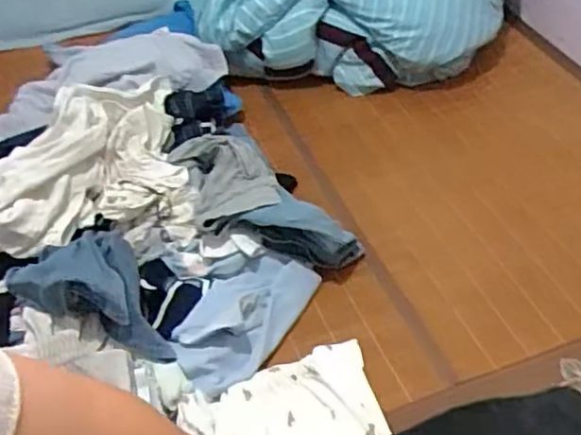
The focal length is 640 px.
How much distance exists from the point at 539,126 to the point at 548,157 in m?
0.09

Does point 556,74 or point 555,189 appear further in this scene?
point 556,74

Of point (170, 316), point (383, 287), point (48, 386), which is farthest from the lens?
point (383, 287)

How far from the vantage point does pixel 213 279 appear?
1101mm

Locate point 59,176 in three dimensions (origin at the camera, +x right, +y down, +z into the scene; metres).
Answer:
(-0.392, -0.069, 1.082)

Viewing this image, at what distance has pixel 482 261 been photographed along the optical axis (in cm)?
120.7

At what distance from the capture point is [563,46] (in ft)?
5.04

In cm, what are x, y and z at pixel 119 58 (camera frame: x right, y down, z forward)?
(-38.0, -35.4, 142.5)

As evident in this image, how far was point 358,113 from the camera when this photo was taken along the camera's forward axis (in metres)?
1.48

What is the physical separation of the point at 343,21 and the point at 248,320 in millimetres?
734

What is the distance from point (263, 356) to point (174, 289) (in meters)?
0.19

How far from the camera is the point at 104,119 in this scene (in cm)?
123.0

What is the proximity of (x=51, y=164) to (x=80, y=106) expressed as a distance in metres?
0.14

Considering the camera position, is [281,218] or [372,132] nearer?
[281,218]

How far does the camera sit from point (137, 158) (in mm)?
1192

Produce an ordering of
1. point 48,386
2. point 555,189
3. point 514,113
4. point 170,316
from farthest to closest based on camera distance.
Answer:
1. point 514,113
2. point 555,189
3. point 170,316
4. point 48,386

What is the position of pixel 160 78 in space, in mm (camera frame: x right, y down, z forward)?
(-275, -293, 1352)

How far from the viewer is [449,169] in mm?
1359

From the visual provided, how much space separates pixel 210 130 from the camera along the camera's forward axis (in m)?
1.29

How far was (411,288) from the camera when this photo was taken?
1.19 metres

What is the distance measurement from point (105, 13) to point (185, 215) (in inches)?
32.67

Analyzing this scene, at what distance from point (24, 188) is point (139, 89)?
1.152 ft
